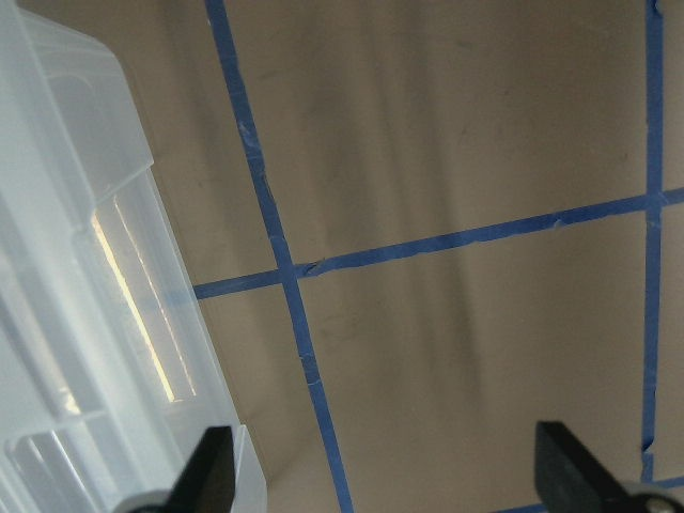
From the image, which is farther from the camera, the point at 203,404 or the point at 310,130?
the point at 203,404

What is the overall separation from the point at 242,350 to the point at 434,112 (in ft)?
0.649

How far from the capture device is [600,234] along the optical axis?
32.0cm

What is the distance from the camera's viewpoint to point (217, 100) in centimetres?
28.4

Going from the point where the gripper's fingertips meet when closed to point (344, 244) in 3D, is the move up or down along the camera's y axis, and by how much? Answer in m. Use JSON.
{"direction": "up", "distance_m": 0.065}

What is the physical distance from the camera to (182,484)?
0.114 m

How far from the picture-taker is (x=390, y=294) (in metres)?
0.329

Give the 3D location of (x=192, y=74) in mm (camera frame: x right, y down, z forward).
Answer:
(-85, -102, 279)

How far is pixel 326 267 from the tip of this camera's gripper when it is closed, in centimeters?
17.0

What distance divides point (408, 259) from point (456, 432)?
0.474ft

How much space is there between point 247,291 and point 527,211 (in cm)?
18.6

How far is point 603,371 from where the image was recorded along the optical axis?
0.356 metres

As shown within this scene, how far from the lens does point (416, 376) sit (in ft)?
1.155

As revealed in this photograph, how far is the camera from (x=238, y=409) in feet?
1.166

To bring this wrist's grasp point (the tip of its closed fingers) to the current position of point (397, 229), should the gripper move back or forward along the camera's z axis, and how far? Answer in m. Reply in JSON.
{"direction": "forward", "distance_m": 0.154}

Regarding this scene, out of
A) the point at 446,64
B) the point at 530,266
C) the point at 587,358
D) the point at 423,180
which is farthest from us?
the point at 587,358

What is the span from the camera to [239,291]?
0.325 meters

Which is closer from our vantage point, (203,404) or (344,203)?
(344,203)

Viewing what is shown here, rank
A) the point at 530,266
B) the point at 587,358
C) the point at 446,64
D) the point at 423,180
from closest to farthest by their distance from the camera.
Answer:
the point at 446,64
the point at 423,180
the point at 530,266
the point at 587,358

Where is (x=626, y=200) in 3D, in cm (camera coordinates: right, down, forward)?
(17.8, -3.5, 31.3)

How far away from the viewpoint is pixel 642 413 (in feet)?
1.213

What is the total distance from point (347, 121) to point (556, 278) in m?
0.171

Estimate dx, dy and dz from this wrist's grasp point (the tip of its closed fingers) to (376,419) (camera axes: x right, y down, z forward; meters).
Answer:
(0.012, 0.062, 0.203)

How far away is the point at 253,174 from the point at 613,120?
21.7cm

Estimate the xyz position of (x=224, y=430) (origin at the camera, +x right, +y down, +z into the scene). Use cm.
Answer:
(-3.4, 5.0, 14.2)

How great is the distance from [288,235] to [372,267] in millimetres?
58
